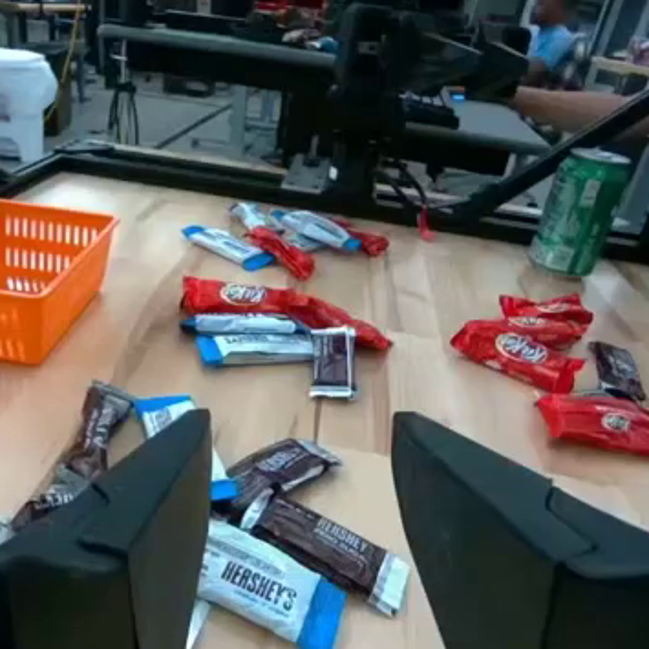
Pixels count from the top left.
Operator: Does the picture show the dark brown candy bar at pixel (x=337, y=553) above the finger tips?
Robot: No.
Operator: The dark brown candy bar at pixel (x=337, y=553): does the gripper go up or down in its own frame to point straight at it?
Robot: Move down.
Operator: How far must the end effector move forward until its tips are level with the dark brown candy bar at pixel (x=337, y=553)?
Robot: 4.6in.
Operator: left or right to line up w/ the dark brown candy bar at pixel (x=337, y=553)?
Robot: Right, no doubt.
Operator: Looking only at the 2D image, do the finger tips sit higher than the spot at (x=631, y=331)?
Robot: No.
